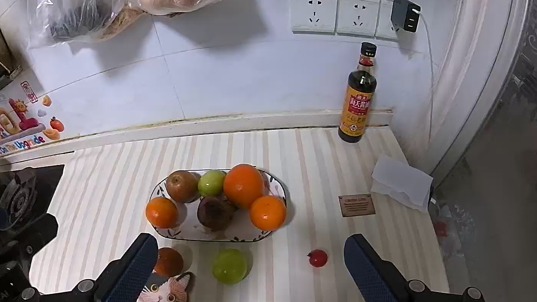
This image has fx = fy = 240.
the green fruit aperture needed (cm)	5.7
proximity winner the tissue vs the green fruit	green fruit
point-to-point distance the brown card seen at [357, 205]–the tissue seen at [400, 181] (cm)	11.8
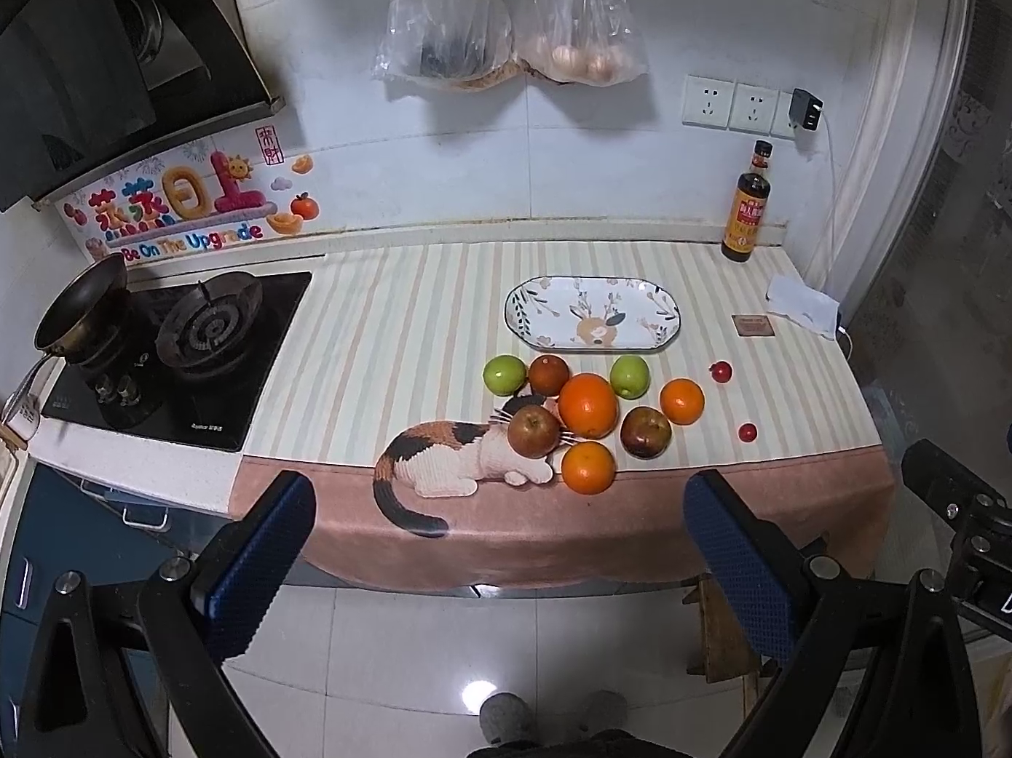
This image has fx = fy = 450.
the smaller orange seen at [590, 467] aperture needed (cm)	6.6
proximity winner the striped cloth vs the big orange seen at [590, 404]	big orange
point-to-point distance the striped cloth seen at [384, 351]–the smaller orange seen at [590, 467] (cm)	37.2
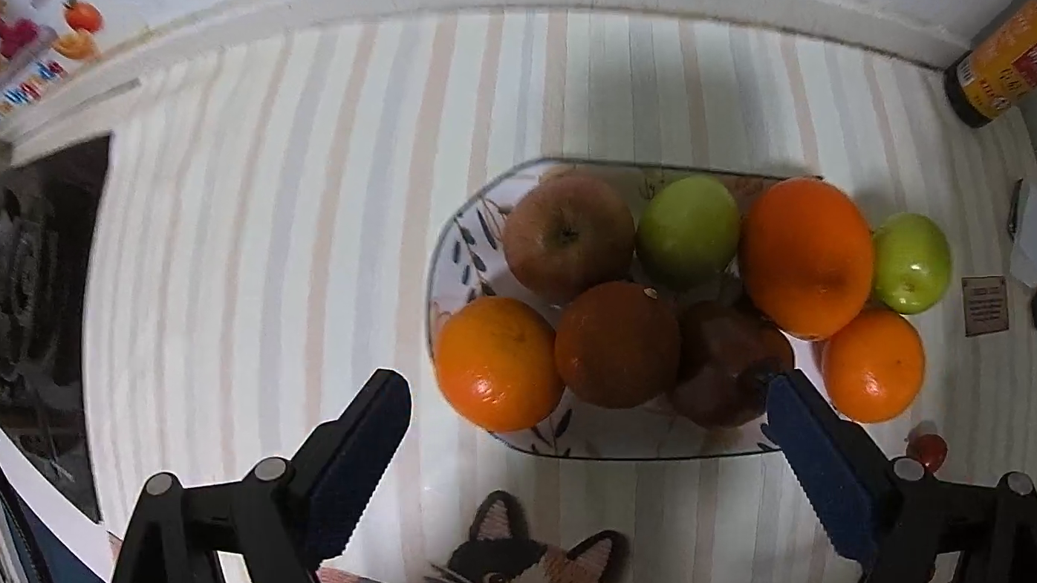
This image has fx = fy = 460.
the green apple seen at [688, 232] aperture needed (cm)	5.6
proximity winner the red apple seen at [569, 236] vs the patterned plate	red apple
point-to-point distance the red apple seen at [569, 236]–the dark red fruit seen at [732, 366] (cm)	9.1
